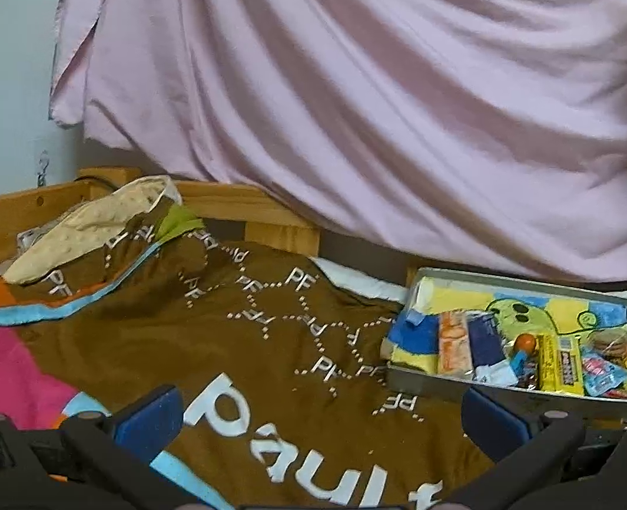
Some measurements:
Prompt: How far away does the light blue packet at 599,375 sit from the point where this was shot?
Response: 401 mm

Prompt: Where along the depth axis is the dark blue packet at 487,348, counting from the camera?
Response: 482 mm

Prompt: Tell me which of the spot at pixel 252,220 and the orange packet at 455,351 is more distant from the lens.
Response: The spot at pixel 252,220

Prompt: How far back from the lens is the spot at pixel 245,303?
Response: 509 mm

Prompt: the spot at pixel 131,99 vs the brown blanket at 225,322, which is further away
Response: The spot at pixel 131,99

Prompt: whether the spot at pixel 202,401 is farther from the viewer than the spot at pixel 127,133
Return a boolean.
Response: False

